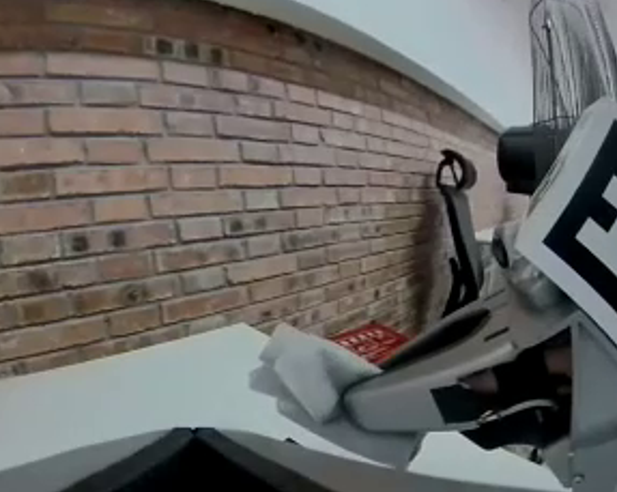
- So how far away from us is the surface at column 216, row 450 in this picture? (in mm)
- 83 mm
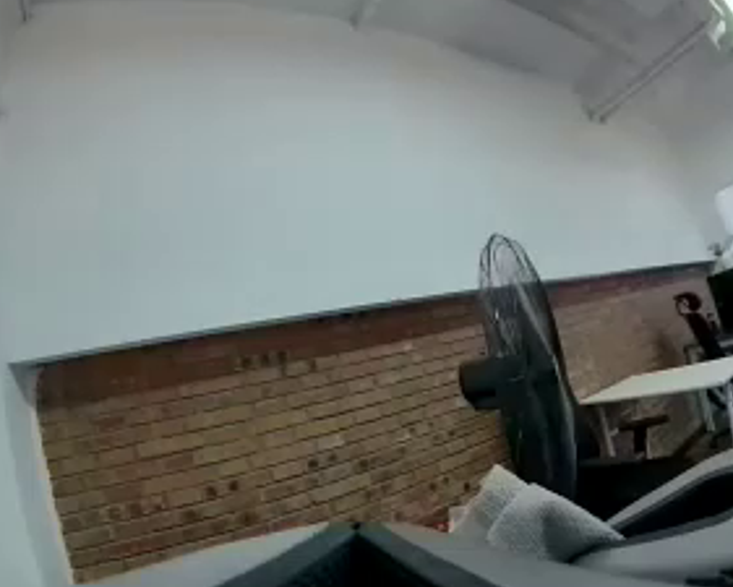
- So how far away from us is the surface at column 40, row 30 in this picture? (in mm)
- 1265 mm
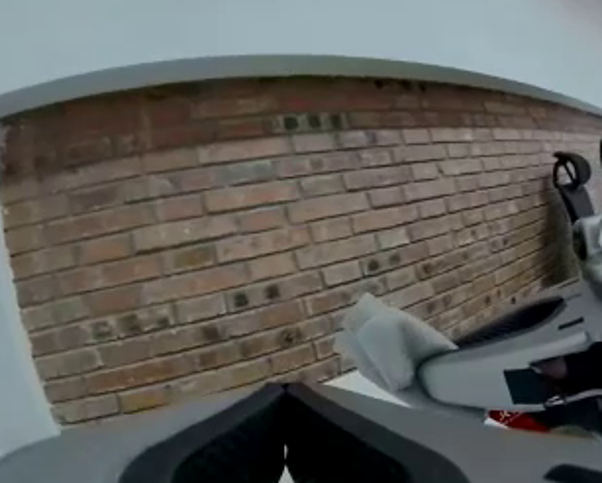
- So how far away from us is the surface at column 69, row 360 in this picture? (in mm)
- 524 mm
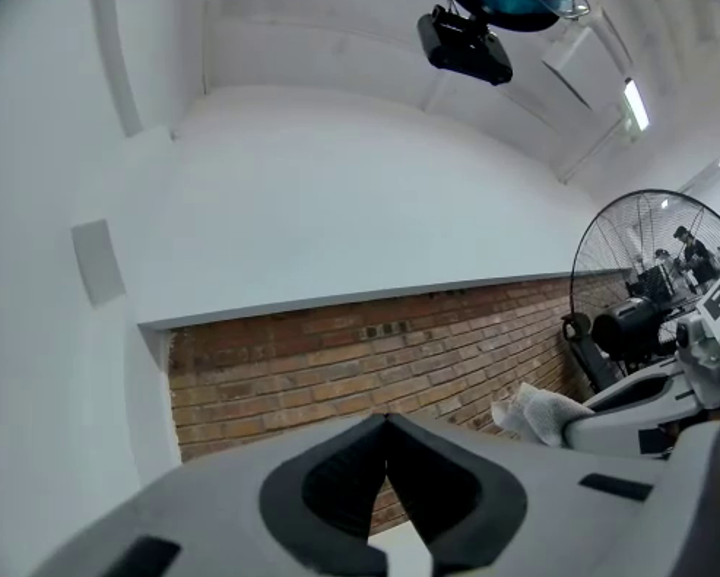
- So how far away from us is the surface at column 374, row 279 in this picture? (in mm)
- 750 mm
